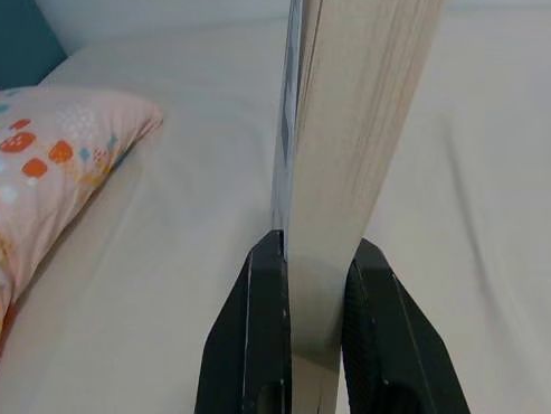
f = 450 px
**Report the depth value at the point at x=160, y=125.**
73.6 centimeters.

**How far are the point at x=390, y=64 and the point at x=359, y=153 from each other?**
1.5 centimeters.

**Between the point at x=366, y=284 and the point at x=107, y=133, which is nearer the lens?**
The point at x=366, y=284.

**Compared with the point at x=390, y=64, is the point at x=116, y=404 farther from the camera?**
Yes.

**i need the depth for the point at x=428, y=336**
7.3 centimeters.

